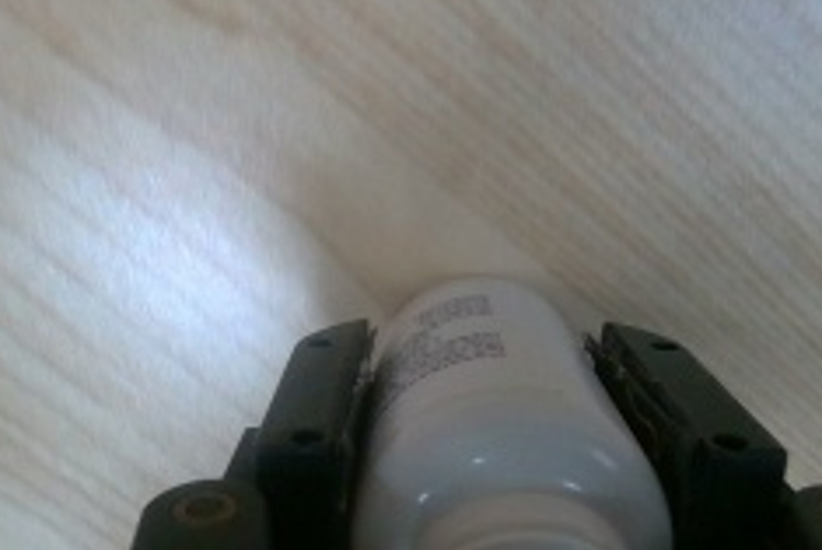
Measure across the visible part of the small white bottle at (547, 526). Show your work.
Physical size ≈ 3.0 cm
Edges: (354, 530), (669, 525)
Size in the image = √((669 - 354)² + (530 - 525)²) = 315 px
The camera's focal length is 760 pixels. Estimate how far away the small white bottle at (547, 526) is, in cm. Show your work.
Depth = focal length × physical size / size in the image = 760 × 3.0 / 315 = 7.2 cm
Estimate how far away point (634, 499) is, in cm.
7.2
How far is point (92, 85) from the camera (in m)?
0.103
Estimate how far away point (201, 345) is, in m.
0.117
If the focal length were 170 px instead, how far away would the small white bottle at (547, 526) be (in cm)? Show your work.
Depth = focal length × physical size / size in the image = 170 × 3.0 / 315 = 1.6 cm
